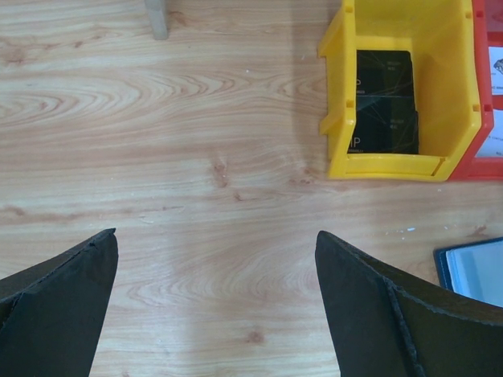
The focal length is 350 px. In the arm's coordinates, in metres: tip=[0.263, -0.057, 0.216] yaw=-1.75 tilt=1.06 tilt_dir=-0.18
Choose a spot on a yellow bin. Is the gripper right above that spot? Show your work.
Yellow bin: at (424, 27)
Going straight down, the gripper lands at: (212, 247)
Error right in the image: about 0.217 m
Error up in the image: about 0.229 m
Image right, in the arm's axes = (cos(yaw), sin(yaw)) = (cos(-1.75), sin(-1.75)) = (-0.178, -0.984)
Image up, in the arm's axes = (-sin(yaw), cos(yaw)) = (0.984, -0.178)
Move = error right * image right + error up * image up = 0.217 * (-0.178, -0.984) + 0.229 * (0.984, -0.178) = (0.187, -0.254) m
Target = tip + move = (0.263, -0.057) + (0.187, -0.254) = (0.450, -0.311) m
Distance to move = sqrt(0.187^2 + (-0.254)^2) = 0.315 m
Lined up (within 0.02 m)? 0.315 >= 0.02, so no
